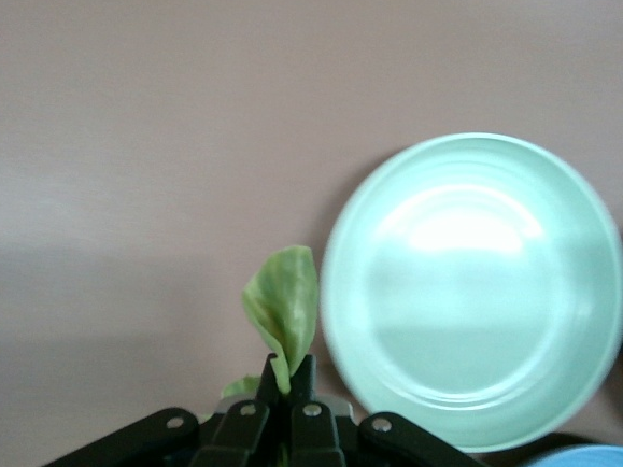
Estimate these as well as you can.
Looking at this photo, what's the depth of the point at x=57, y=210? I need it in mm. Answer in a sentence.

Seen from the camera, the point at x=57, y=210 lies at a depth of 248 millimetres.

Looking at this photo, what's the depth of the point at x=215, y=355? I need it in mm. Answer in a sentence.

Seen from the camera, the point at x=215, y=355 lies at a depth of 257 millimetres.

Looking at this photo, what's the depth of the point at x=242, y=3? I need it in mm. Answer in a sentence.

Seen from the camera, the point at x=242, y=3 lies at a depth of 262 millimetres.

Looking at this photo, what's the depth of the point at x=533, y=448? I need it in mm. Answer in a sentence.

Seen from the camera, the point at x=533, y=448 lies at a depth of 282 millimetres.

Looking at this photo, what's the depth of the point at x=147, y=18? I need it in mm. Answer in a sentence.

Seen from the camera, the point at x=147, y=18 lies at a depth of 255 millimetres.

